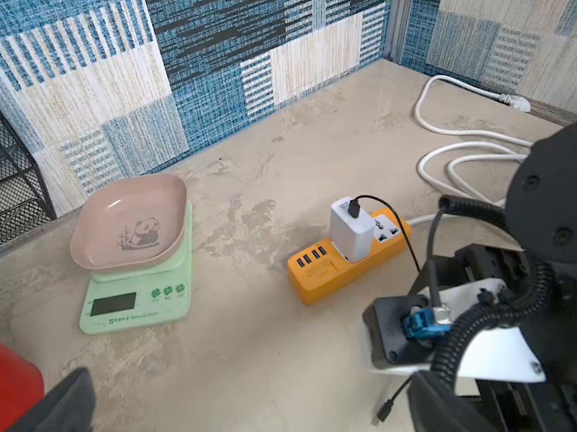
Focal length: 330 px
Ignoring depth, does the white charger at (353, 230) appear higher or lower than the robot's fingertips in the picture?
higher
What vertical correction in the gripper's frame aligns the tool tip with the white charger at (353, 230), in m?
down by 0.102 meters
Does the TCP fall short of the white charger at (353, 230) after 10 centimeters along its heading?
yes
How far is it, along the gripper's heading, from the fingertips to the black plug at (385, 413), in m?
around 0.123 meters
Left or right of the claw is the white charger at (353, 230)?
right
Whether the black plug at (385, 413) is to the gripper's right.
yes
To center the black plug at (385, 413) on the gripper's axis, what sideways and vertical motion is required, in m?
right by 0.118 meters, down by 0.210 meters
